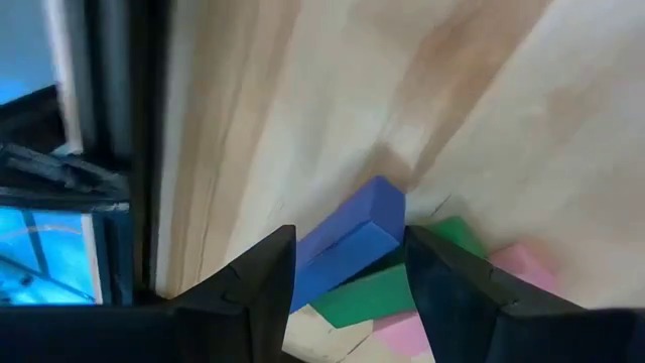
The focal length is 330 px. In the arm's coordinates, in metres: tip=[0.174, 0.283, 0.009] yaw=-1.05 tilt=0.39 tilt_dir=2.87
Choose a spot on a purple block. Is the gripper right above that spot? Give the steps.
Purple block: at (347, 247)
Spot straight below the gripper: (354, 241)
Gap right in the picture ≈ -0.001 m
Gap up in the picture ≈ 0.003 m
Picture right, in the arm's axes = (cos(yaw), sin(yaw)) = (cos(-1.05), sin(-1.05)) = (0.498, -0.867)
Picture up, in the arm's axes = (-sin(yaw), cos(yaw)) = (0.867, 0.498)
Move = gap right · picture right + gap up · picture up = -0.001 · (0.498, -0.867) + 0.003 · (0.867, 0.498) = (0.002, 0.002) m
Goal = tip + move = (0.174, 0.283) + (0.002, 0.002) = (0.176, 0.285) m
Distance to move = √(0.002² + 0.002²) = 0.003 m
Lined up (within 0.02 m)? 0.003 < 0.02, so yes
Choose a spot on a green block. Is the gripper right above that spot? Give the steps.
Green block: at (373, 295)
Spot straight below the gripper: (354, 241)
Gap right in the picture ≈ 0.009 m
Gap up in the picture ≈ -0.027 m
Picture right, in the arm's axes = (cos(yaw), sin(yaw)) = (cos(-1.05), sin(-1.05)) = (0.498, -0.867)
Picture up, in the arm's axes = (-sin(yaw), cos(yaw)) = (0.867, 0.498)
Move = gap right · picture right + gap up · picture up = 0.009 · (0.498, -0.867) + (-0.027) · (0.867, 0.498) = (-0.019, -0.021) m
Goal = tip + move = (0.174, 0.283) + (-0.019, -0.021) = (0.155, 0.262) m
Distance to move = √((-0.019)² + (-0.021)²) = 0.028 m
Lined up (within 0.02 m)? 0.028 ≥ 0.02, so no
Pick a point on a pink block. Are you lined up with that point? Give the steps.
Pink block: at (524, 267)
Spot straight below the gripper: (354, 241)
Gap right in the picture ≈ 0.059 m
Gap up in the picture ≈ -0.012 m
Picture right, in the arm's axes = (cos(yaw), sin(yaw)) = (cos(-1.05), sin(-1.05)) = (0.498, -0.867)
Picture up, in the arm's axes = (-sin(yaw), cos(yaw)) = (0.867, 0.498)
Move = gap right · picture right + gap up · picture up = 0.059 · (0.498, -0.867) + (-0.012) · (0.867, 0.498) = (0.019, -0.057) m
Goal = tip + move = (0.174, 0.283) + (0.019, -0.057) = (0.193, 0.226) m
Distance to move = √(0.019² + (-0.057)²) = 0.060 m
Lined up (within 0.02 m)? 0.060 ≥ 0.02, so no
